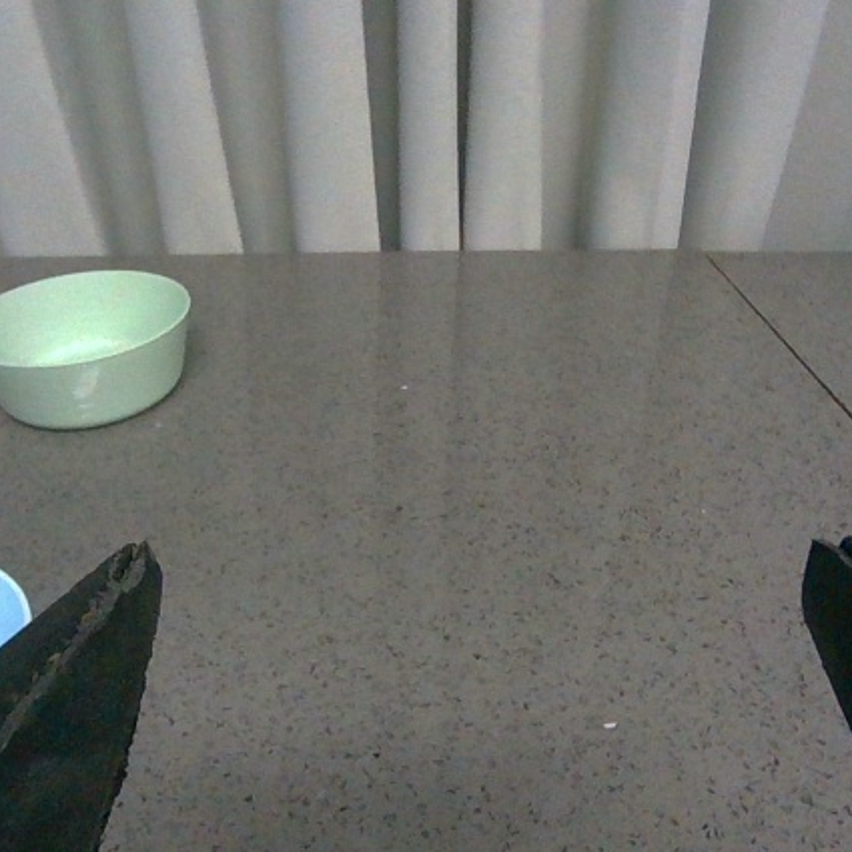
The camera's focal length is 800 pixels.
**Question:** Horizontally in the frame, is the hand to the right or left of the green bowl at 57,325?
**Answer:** right

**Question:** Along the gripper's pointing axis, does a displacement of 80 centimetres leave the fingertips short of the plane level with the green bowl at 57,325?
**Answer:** No

